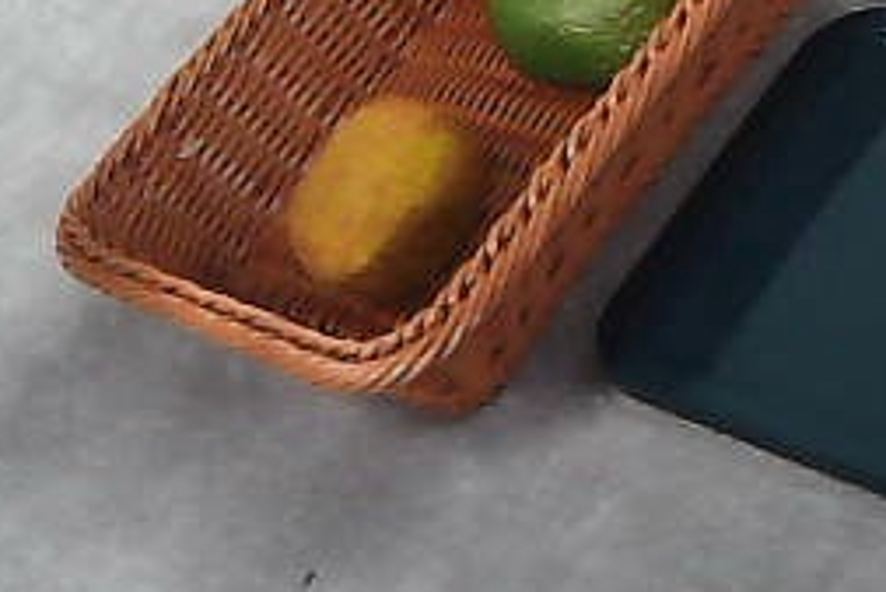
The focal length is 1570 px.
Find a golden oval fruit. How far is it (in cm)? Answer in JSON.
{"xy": [393, 197], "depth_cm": 49.4}
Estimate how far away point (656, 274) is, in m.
0.496
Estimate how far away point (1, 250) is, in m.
0.677
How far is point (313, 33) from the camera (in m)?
0.599
